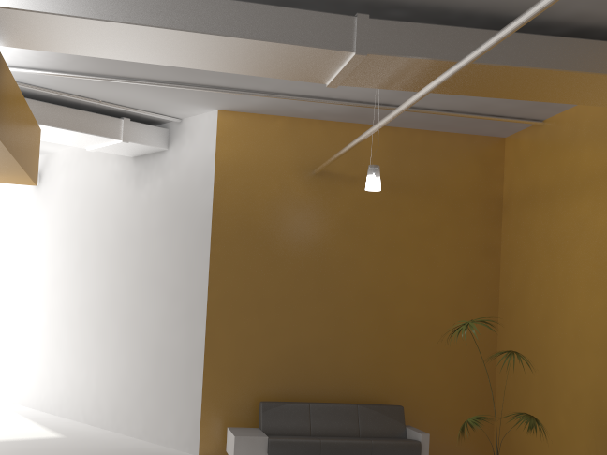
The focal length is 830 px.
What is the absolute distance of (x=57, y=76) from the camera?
974cm

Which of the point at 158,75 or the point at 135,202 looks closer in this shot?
the point at 158,75

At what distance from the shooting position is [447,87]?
7740mm

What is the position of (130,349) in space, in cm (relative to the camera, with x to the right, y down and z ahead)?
(-252, 178, 1202)

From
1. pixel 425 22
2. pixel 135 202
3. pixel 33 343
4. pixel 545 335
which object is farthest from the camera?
pixel 33 343

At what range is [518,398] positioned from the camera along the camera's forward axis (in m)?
10.7

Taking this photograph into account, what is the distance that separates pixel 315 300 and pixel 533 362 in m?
2.89

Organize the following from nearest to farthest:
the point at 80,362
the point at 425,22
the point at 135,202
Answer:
the point at 425,22, the point at 135,202, the point at 80,362

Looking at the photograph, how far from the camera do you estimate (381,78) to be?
24.6 feet

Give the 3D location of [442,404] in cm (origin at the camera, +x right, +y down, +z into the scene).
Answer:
(189, 242, 1121)

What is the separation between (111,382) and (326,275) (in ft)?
12.6

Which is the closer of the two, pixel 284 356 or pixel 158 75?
pixel 158 75

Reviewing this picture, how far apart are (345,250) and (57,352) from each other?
223 inches

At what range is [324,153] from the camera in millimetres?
11203

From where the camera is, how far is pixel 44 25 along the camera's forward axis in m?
6.59

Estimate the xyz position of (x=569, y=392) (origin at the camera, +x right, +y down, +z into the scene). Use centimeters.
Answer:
(306, 190, 947)

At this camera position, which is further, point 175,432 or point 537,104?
point 175,432

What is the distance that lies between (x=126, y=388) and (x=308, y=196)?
12.9 ft

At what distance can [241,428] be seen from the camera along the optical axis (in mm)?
10284

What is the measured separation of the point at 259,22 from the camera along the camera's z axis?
6.64m

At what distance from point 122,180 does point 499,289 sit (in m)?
5.83

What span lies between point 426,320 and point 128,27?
20.7 ft

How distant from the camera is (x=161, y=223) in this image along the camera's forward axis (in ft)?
38.5
